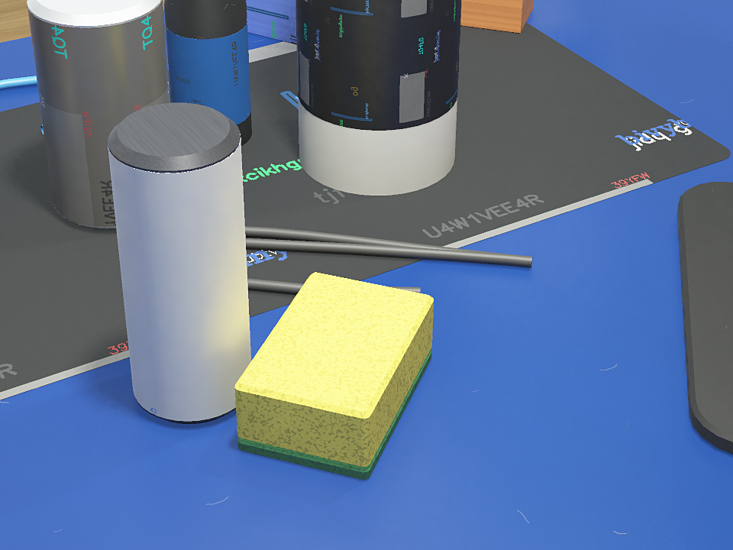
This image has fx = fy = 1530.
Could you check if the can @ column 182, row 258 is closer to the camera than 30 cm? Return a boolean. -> false
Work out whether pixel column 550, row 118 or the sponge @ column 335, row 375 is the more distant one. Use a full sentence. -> Looking at pixel column 550, row 118 and the sponge @ column 335, row 375, the one further back is pixel column 550, row 118.
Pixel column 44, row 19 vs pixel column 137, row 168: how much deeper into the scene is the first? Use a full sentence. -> The range offset of pixel column 44, row 19 beyond pixel column 137, row 168 is 13.9 cm.
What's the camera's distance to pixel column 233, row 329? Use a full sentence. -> The camera is separated from pixel column 233, row 329 by 64.6 cm.
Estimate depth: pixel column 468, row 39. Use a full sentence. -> In this image, the depth of pixel column 468, row 39 is roughly 98.9 cm.
